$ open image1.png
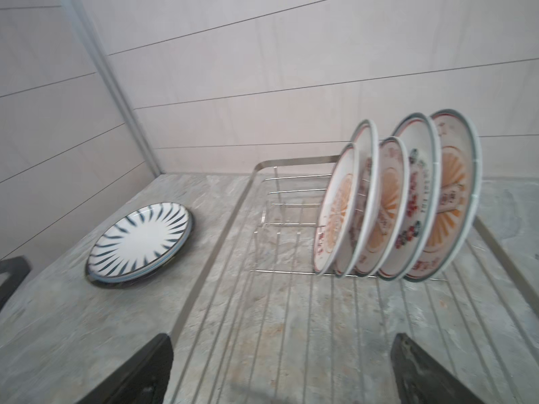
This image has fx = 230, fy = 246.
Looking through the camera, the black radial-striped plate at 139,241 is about 0.48 m away.
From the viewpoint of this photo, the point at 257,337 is 0.30 m away.
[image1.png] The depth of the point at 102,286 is 0.40 m.
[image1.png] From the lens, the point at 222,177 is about 0.70 m away.
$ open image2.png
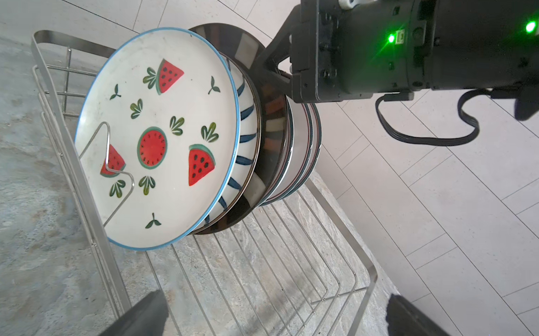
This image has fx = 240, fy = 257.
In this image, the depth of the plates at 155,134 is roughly 0.25 m.
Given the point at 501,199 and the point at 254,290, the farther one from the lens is the point at 501,199.
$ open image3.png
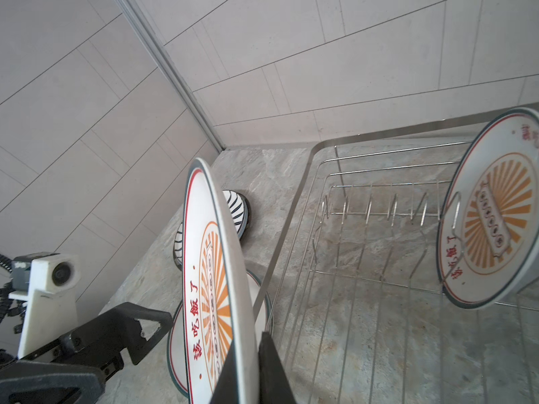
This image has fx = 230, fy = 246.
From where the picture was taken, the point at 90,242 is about 0.57 m away.
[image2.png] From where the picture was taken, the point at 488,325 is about 0.54 m away.
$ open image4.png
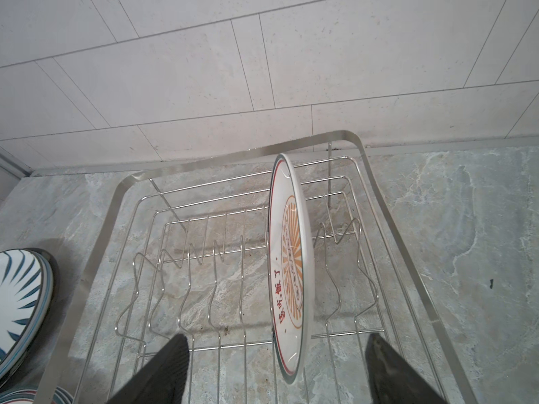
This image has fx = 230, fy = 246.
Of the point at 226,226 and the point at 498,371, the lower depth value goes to the point at 498,371.
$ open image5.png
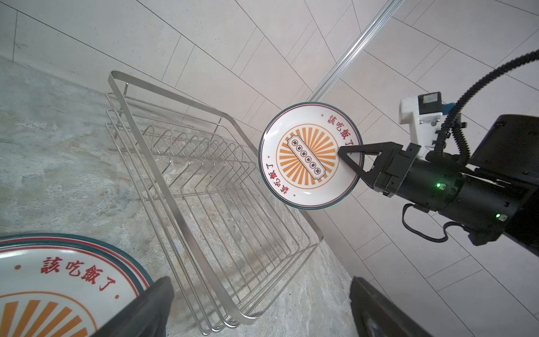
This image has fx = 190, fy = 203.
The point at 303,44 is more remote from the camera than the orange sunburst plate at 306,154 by 0.30 m.
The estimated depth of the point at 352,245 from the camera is 0.71 m.
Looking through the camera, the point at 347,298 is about 0.54 m away.
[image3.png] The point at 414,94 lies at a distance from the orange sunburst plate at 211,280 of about 0.49 m.
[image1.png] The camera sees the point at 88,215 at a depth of 0.66 m.
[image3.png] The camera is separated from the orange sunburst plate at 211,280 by 0.15 m.
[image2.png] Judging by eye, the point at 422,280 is 0.62 m from the camera.
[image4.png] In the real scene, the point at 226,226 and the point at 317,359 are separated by 0.21 m, point to point.
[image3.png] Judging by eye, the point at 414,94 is 0.46 m from the camera.
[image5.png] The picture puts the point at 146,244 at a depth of 0.28 m.
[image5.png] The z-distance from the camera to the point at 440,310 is 0.56 m.
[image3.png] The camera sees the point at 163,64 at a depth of 0.67 m.
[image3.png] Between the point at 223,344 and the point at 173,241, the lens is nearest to the point at 223,344.
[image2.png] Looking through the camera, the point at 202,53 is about 0.23 m away.
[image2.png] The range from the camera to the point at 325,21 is 0.15 m.
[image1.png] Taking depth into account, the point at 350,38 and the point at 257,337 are 0.53 m apart.
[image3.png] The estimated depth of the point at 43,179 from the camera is 0.49 m.
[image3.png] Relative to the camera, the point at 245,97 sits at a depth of 0.65 m.
